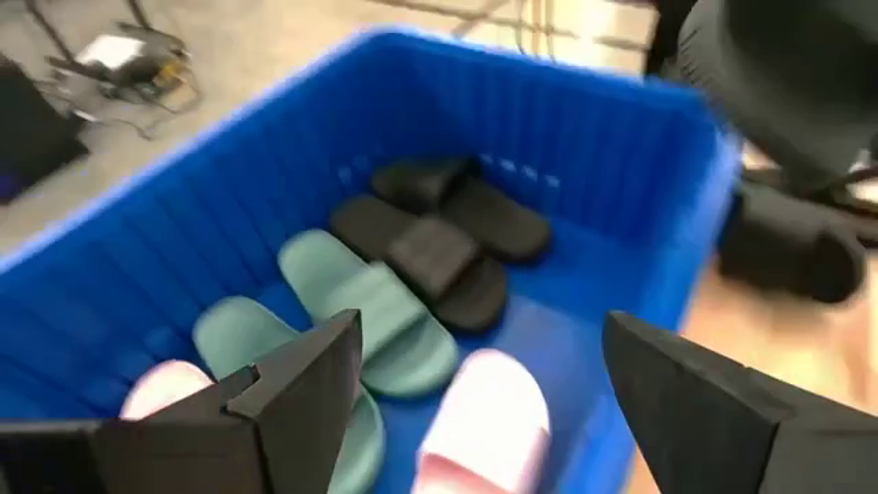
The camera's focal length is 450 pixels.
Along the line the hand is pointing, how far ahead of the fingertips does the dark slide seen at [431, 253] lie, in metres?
about 0.357 m

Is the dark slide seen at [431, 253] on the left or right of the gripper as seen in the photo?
left

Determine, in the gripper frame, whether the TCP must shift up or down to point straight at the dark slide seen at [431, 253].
down

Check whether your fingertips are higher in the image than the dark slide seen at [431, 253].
no

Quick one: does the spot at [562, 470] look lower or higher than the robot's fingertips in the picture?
lower

